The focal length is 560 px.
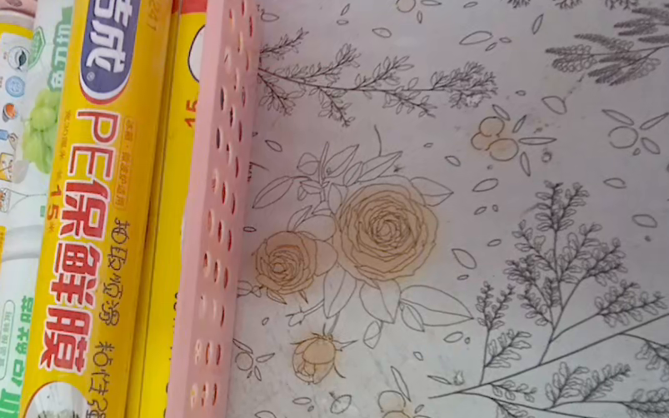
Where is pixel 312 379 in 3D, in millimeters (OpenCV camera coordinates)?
(-10, 66, 238)

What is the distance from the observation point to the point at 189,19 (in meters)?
0.240

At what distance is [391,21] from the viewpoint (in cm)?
27.5

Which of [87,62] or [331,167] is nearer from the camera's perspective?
[87,62]

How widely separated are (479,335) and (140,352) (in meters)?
0.129

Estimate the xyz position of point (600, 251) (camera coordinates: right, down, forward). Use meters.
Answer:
(0.089, 0.017, 0.242)

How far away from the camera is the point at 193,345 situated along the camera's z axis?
7.17 inches

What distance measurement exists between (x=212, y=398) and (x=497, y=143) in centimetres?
14.6

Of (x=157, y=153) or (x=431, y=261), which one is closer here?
(x=157, y=153)

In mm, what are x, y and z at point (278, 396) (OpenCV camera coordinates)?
(-24, 74, 238)

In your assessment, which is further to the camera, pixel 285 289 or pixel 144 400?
pixel 285 289

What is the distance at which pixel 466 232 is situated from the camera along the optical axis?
0.249m

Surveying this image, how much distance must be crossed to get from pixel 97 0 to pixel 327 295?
14.5cm

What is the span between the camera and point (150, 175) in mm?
217

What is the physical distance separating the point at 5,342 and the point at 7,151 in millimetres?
92

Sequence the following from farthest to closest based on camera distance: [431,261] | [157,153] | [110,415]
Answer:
[431,261] → [157,153] → [110,415]

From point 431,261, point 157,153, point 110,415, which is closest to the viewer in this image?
point 110,415

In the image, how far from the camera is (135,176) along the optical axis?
0.207 m

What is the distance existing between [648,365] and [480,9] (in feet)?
0.462

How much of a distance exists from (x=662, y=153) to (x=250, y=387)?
0.169 metres

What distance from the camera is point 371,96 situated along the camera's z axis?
0.267 m

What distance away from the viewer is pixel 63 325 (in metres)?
0.183

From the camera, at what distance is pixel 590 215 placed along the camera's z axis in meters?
0.246
